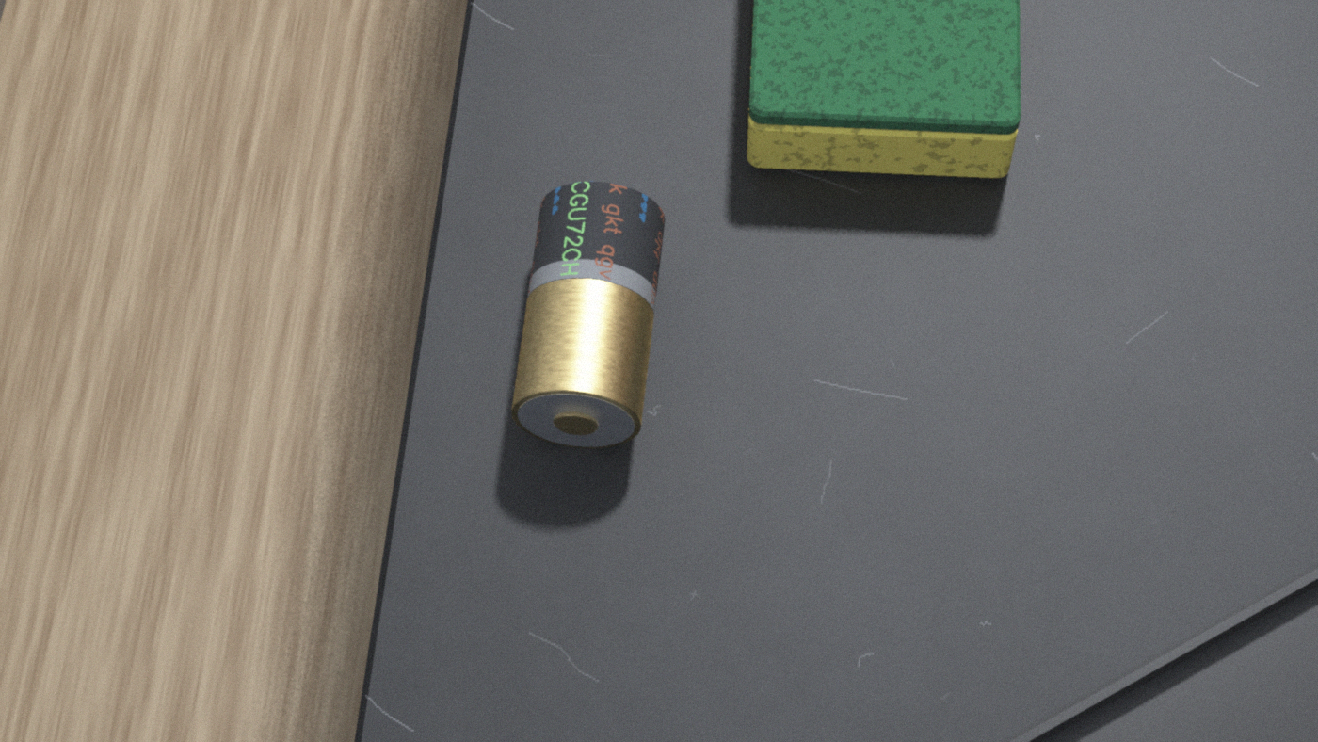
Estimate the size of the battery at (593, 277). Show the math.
True span: about 6.8 cm
Edges: (572, 446), (605, 182)
Span in the image = sqrt((605 - 572)^2 + (446 - 182)^2) = 266 px
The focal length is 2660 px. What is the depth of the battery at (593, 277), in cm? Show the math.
Distance = focal length * true span / span in the image = 2660 * 6.8 / 266 = 68.0 cm
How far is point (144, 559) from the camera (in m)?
1.347
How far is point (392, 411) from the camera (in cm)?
138.4
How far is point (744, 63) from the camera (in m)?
0.741
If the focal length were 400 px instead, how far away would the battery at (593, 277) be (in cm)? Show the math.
Distance = focal length * true span / span in the image = 400 * 6.8 / 266 = 10.2 cm
